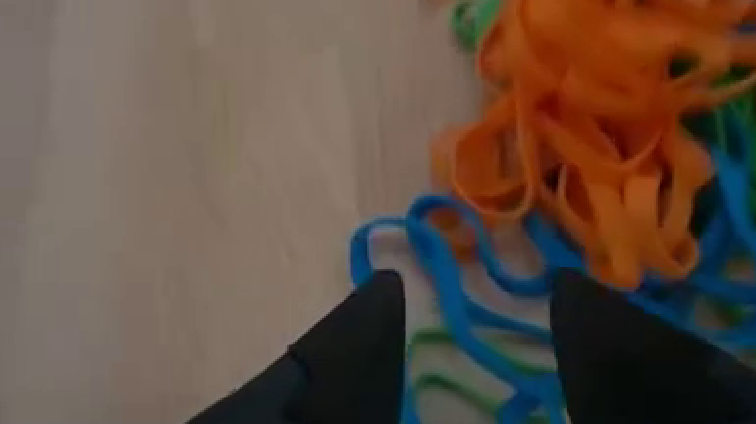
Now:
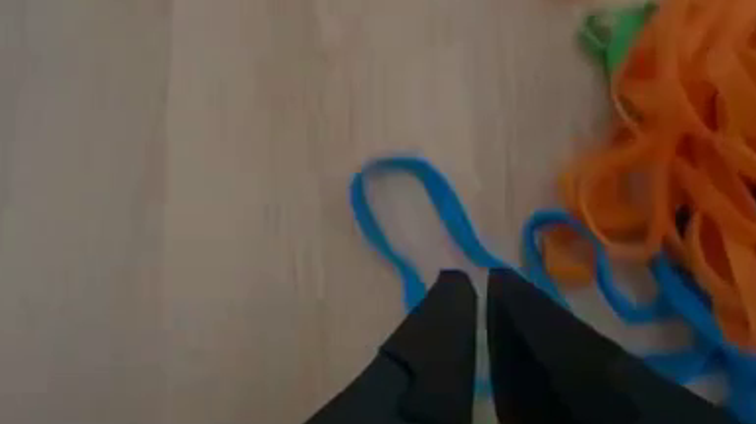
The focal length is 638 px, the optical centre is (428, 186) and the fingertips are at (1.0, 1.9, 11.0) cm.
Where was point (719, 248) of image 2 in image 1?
[582, 193]
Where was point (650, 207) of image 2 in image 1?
[521, 169]
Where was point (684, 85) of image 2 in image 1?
[529, 39]
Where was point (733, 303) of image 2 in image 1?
[595, 242]
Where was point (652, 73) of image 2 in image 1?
[500, 35]
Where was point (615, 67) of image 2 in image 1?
[478, 46]
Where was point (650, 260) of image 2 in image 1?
[525, 223]
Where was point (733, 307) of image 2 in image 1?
[596, 247]
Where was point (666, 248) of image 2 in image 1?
[540, 209]
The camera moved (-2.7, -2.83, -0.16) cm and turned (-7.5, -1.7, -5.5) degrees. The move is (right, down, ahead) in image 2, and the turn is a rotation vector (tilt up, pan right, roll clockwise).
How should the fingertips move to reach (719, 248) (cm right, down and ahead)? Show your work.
Match in image 1: (582, 193)
Lens distortion: small
With the camera's turn undone = (582, 193) rotated by (7.5, 1.7, 5.5) degrees = (606, 125)
Parallax in y = 125 - 248 = -123 px
Pixels from centre = 125 - 186 = -61 px
Depth = (focal length × move down - pixels from centre × move ahead) / parallax = (638 × (-2.83) - (-61) × (-0.16)) / (-123) = (-1805.54 - 9.76) / (-123) = -1815.3 / (-123) = 14.8 cm
Right of the camera = (x - centre x) × depth / focal length = (719 - 428) × 14.8 / 638 = 6.8 cm
Down from the camera = (y - centre y) × depth / focal length = (248 - 186) × 14.8 / 638 = 1.4 cm
Offset = (right, down, depth) - fingertips = (6.8, 1.4, 14.8) - (1.0, 1.9, 11.0) = (5.8, -0.5, 3.8) cm
Between the fingers? no
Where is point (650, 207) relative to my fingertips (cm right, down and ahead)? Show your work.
Match in image 1: (521, 169)
Lens distortion: small
With the camera's turn undone = (521, 169) rotated by (7.5, 1.7, 5.5) degrees = (547, 95)
Parallax in y = 95 - 207 = -112 px
Pixels from centre = 95 - 186 = -91 px
Depth = (focal length × move down - pixels from centre × move ahead) / parallax = (638 × (-2.83) - (-91) × (-0.16)) / (-112) = (-1805.54 - 14.56) / (-112) = -1820.1 / (-112) = 16.3 cm
Right of the camera = (x - centre x) × depth / focal length = (650 - 428) × 16.3 / 638 = 5.7 cm
Down from the camera = (y - centre y) × depth / focal length = (207 - 186) × 16.3 / 638 = 0.5 cm
Offset = (right, down, depth) - fingertips = (5.7, 0.5, 16.3) - (1.0, 1.9, 11.0) = (4.7, -1.4, 5.3) cm
Between the fingers? no
